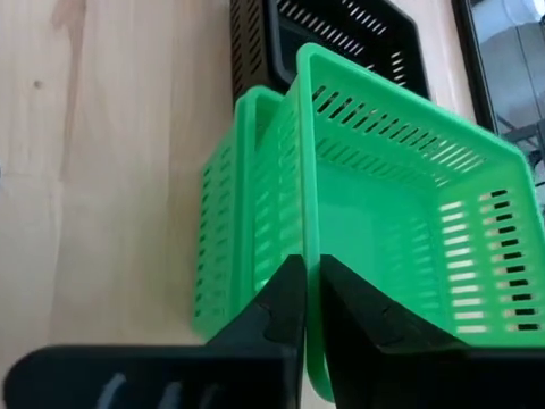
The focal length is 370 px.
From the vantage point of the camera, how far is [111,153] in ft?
0.554

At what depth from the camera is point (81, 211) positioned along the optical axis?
0.154 metres

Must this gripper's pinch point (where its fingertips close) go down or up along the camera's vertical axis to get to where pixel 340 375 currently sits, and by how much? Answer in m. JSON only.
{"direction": "down", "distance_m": 0.017}

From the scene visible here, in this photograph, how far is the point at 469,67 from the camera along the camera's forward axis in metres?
0.509

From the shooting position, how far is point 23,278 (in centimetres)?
13.6

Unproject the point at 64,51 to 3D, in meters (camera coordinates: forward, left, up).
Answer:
(0.166, 0.095, 0.070)

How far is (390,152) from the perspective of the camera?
183 mm

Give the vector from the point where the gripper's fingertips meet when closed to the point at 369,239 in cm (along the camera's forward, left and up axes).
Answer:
(8.3, -4.1, 0.1)

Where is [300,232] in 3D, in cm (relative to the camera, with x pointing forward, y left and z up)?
(10.6, -0.8, -0.8)

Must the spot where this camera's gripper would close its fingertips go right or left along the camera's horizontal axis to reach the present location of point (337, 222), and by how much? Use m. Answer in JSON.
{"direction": "right", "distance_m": 0.023}

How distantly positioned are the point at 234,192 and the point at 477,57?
508 mm

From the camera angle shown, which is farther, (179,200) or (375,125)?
(179,200)

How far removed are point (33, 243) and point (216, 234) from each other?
7.1 centimetres

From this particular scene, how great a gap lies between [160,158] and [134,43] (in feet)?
0.207

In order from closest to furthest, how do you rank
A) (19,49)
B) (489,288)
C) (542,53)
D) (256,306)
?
(256,306)
(19,49)
(489,288)
(542,53)

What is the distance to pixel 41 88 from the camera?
0.156 metres

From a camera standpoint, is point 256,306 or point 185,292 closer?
point 256,306

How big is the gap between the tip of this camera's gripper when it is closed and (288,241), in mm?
10

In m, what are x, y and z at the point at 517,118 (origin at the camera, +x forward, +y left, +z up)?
(3.091, -2.059, 0.720)

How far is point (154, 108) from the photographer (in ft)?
0.620

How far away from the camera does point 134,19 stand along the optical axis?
0.635 feet

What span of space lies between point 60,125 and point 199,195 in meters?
0.071

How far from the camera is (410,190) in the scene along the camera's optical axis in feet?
0.702

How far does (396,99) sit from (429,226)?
0.315 ft

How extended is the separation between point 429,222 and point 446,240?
0.045 feet

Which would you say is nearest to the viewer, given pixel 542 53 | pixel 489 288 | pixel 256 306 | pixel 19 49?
pixel 256 306
